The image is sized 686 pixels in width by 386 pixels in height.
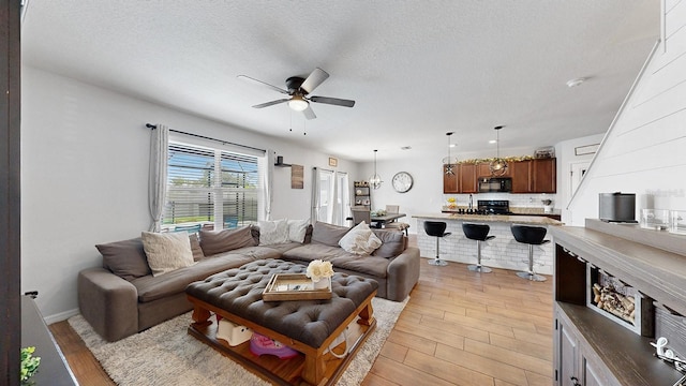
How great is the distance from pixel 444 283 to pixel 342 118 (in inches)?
115

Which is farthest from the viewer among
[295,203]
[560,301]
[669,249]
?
[295,203]

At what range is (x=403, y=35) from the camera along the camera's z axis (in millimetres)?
1782

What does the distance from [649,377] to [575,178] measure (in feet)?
18.9

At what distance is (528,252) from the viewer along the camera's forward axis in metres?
3.70

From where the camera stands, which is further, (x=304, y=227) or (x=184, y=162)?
(x=304, y=227)

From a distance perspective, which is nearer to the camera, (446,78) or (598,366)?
(598,366)

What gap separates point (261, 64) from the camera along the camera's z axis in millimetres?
2168

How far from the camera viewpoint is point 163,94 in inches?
110

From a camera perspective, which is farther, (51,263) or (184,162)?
(184,162)

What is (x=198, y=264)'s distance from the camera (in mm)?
2787

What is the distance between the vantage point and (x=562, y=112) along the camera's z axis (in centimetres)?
337

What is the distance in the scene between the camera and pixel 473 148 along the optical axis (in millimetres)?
6086

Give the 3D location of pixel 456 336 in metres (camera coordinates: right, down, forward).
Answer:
(1.03, 1.31, 2.12)

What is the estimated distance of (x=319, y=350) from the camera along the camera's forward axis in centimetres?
142

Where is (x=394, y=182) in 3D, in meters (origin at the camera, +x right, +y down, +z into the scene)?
(1.78, -0.35, 7.94)

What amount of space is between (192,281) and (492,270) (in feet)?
14.3

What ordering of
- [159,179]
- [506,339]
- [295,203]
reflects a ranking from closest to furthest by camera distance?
[506,339]
[159,179]
[295,203]

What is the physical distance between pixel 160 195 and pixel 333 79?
8.74 feet

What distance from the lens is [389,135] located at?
15.6ft

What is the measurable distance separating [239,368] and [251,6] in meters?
2.51

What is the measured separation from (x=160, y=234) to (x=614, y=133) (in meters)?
4.08

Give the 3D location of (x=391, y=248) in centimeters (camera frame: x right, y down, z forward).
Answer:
(67, 75, 316)
